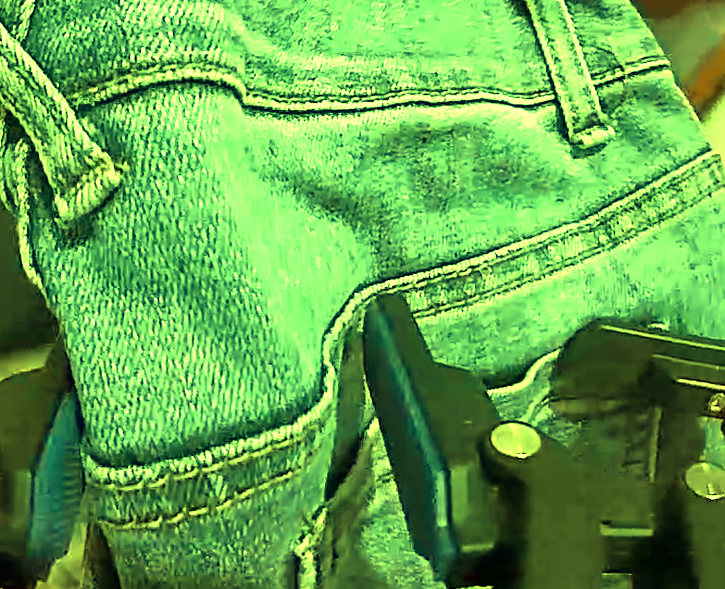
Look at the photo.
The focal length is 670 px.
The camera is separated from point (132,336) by 10.1 centimetres.
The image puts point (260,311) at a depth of 10.7 centimetres.
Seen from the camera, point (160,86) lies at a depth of 10.1 centimetres.
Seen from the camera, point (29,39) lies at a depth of 9.6 centimetres.
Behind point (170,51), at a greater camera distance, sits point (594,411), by 7.0 centimetres.
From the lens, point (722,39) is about 161.1 centimetres away.
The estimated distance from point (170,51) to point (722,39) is 195.5 centimetres.
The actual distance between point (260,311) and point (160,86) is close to 4.0 centimetres.
